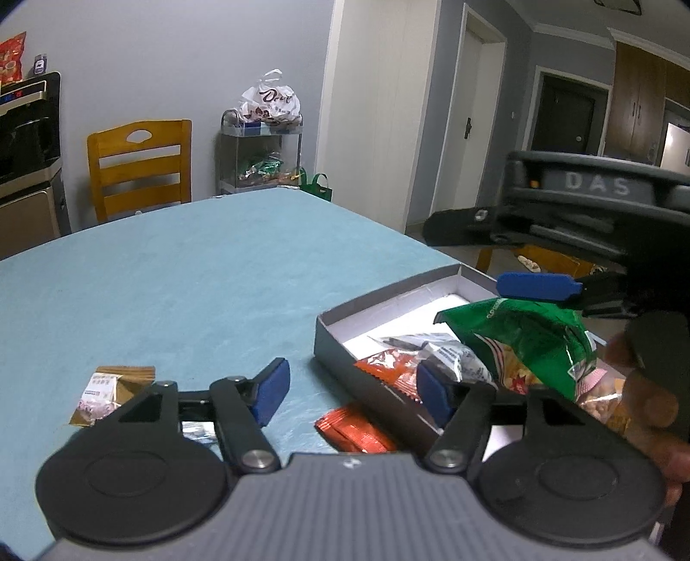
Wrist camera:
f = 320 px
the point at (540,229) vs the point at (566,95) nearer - the point at (540,229)
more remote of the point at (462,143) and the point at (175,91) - the point at (462,143)
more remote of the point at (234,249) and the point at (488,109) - the point at (488,109)
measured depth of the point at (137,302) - 270 millimetres
